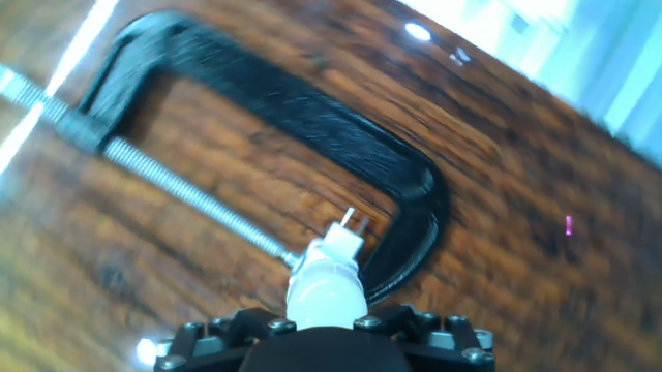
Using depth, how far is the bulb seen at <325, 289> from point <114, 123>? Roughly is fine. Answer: Roughly 23cm in a straight line.
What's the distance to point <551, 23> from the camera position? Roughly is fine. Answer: Maybe 38cm.
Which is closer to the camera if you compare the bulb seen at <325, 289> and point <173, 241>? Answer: It looks like the bulb seen at <325, 289> is nearer.
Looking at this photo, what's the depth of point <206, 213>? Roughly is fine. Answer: Maybe 37cm.
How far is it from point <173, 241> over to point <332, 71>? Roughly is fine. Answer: That's roughly 19cm.
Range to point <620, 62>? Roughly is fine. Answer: 38cm or so.
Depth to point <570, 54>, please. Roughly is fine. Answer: About 38cm.
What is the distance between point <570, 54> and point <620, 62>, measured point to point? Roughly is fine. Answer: They're about 4cm apart.
